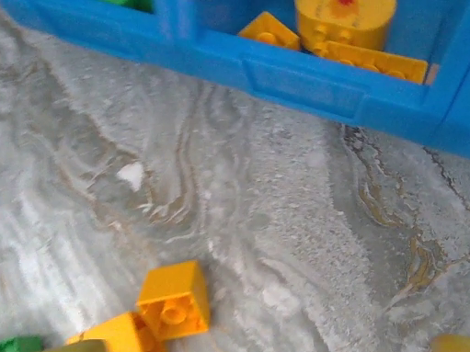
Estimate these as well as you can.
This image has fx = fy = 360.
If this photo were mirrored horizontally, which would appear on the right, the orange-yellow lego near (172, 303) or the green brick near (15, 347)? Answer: the green brick
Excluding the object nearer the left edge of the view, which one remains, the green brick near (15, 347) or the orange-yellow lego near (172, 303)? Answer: the orange-yellow lego
